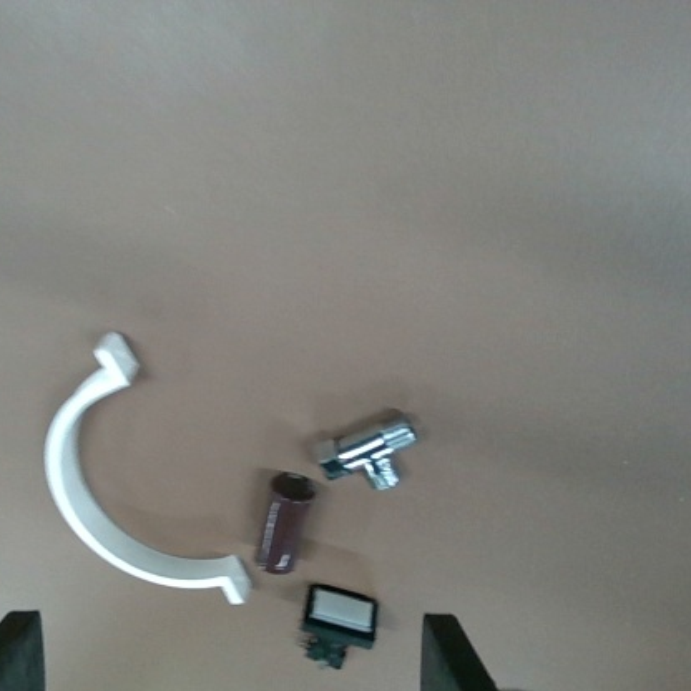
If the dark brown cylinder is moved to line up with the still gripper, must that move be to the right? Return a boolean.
false
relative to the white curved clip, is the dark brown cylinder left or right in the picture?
right
